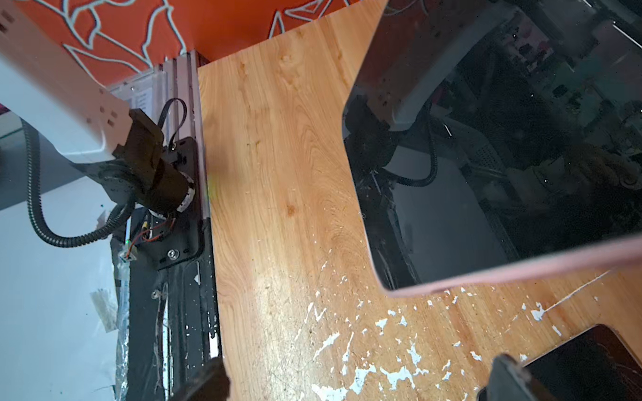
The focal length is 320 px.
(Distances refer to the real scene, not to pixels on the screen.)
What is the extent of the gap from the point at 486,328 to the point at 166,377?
36.8 cm

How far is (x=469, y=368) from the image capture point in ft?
1.003

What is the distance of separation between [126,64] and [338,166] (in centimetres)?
49.3

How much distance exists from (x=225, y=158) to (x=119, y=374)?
11.47 inches

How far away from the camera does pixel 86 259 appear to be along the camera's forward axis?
50.8cm

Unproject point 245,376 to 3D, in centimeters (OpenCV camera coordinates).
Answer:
(-8.2, 18.4, 37.2)

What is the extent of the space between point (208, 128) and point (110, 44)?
258mm

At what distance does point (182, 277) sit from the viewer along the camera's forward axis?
0.452m

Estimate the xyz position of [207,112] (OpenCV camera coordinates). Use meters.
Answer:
(-0.191, -0.142, 0.569)

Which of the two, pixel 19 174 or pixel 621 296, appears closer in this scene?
pixel 621 296

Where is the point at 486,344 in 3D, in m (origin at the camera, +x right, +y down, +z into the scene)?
(0.171, 0.139, 0.309)

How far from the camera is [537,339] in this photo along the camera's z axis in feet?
0.972

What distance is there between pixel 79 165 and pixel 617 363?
0.562 meters

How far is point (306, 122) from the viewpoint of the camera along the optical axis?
0.498 metres

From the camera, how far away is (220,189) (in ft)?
1.615

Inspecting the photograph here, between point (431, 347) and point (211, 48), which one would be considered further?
point (211, 48)

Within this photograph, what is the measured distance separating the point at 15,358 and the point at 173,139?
0.341m

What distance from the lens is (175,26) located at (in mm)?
616

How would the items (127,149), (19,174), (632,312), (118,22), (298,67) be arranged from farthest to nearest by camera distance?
(19,174)
(118,22)
(298,67)
(127,149)
(632,312)

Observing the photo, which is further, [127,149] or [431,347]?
[127,149]

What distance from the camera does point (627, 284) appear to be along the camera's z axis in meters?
0.288

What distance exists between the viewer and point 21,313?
0.503m

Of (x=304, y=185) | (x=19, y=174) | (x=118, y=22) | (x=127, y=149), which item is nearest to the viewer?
(x=127, y=149)
